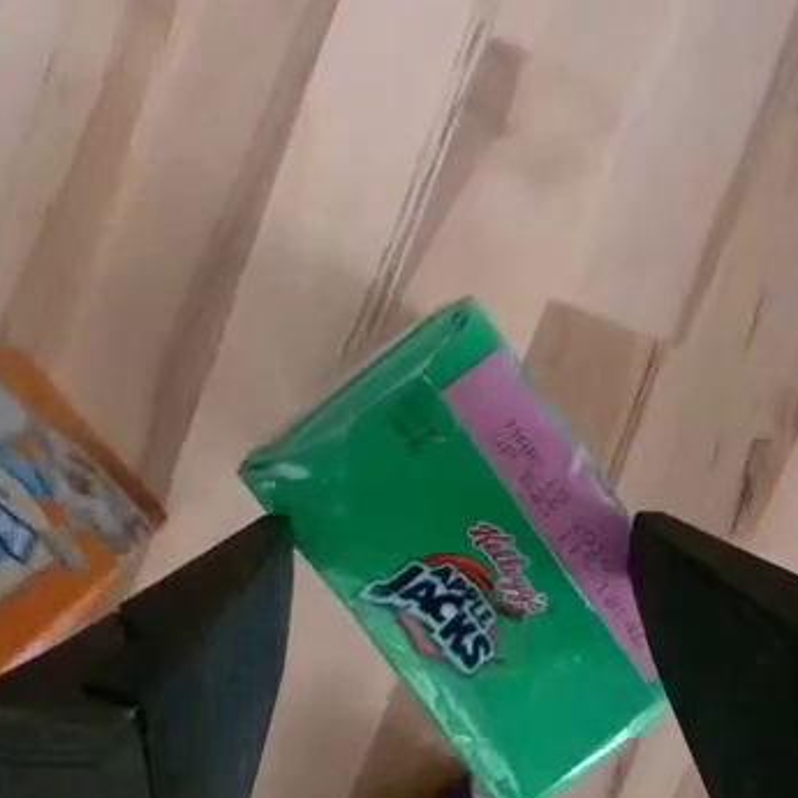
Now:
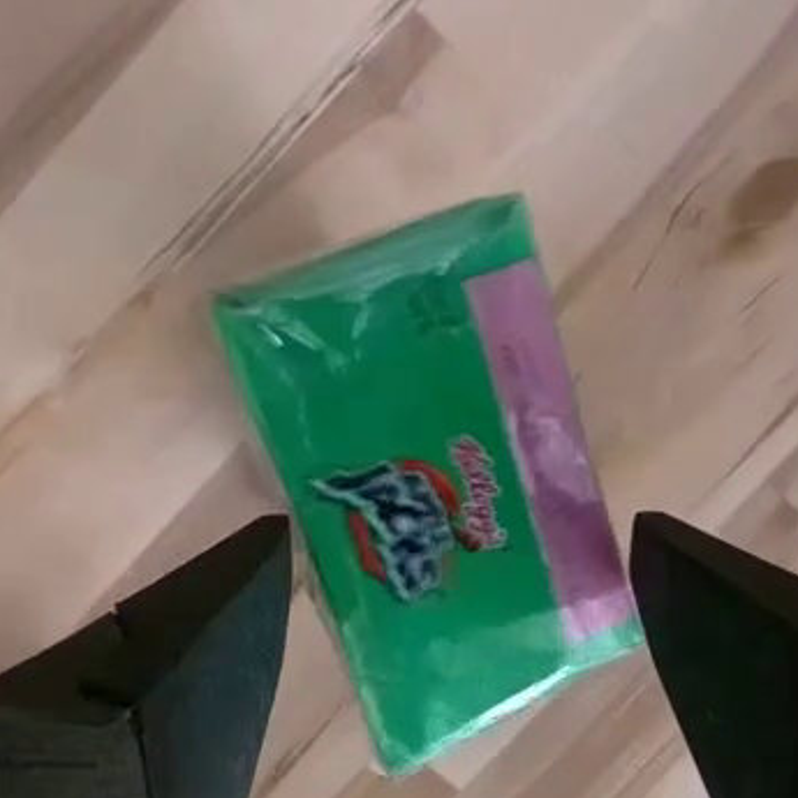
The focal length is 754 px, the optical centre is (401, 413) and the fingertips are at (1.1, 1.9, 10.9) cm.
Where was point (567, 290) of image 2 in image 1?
[720, 226]
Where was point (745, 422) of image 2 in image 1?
out of view
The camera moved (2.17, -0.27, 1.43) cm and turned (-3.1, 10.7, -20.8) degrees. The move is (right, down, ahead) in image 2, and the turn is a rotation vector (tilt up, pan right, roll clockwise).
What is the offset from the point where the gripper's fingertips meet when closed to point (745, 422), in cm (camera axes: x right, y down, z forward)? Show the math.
Match in image 1: out of view, so can't triangulate
Depth ~ 23.7 cm
Right of the camera = (x - centre x) * depth / focal length = (745 - 401) * 23.7 / 754 = 10.8 cm
Down from the camera = (y - centre y) * depth / focal length = (422 - 413) * 23.7 / 754 = 0.3 cm
Offset = (right, down, depth) - fingertips = (10.8, 0.3, 23.7) - (1.1, 1.9, 10.9) = (9.7, -1.6, 12.8) cm
Between the fingers? no
